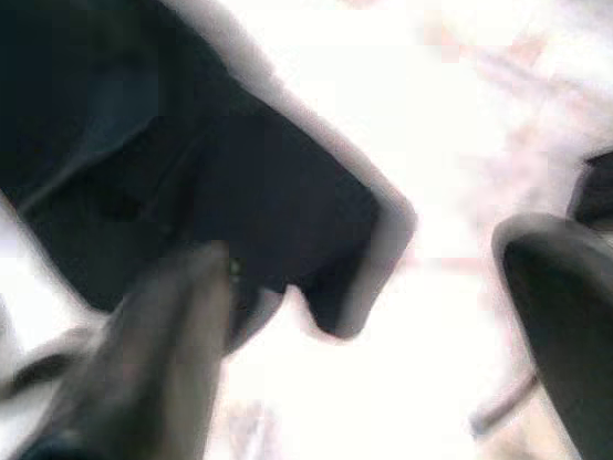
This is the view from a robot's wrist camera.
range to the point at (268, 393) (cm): 84.6
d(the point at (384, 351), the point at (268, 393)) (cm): 25.8
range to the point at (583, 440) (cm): 7.7
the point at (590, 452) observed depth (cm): 7.5
